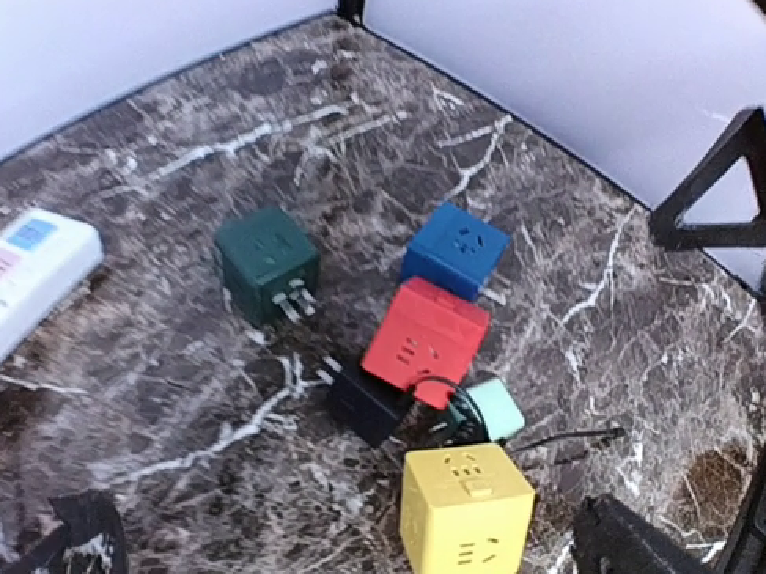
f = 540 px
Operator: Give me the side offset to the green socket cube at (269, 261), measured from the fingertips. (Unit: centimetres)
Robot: left 5.4 centimetres
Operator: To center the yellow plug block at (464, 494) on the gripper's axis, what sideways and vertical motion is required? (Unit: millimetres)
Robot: right 58 millimetres, down 128 millimetres
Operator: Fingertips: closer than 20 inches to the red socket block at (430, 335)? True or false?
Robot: true
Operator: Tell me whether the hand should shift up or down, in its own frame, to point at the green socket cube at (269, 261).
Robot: down
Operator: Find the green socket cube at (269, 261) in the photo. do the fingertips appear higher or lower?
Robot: lower
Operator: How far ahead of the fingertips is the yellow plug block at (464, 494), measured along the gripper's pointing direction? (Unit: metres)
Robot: 0.118 metres
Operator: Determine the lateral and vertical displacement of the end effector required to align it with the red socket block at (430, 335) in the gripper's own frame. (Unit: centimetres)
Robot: right 4.7 centimetres, down 8.8 centimetres
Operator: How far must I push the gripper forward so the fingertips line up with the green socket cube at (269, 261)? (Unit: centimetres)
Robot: 26.1 centimetres
